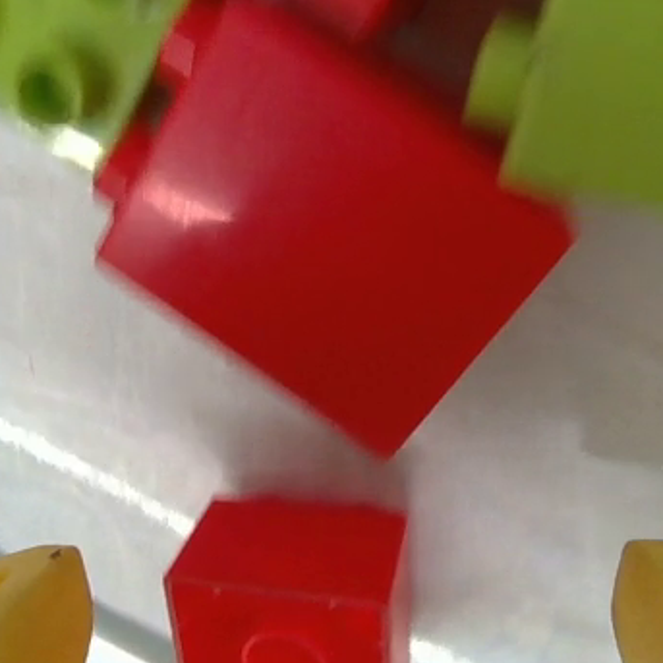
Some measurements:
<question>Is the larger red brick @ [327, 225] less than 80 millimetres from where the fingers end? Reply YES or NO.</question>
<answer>YES</answer>
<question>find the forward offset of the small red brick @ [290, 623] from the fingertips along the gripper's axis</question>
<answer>Estimated 0.006 metres.</answer>
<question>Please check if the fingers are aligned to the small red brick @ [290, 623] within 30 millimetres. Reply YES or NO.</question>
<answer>YES</answer>
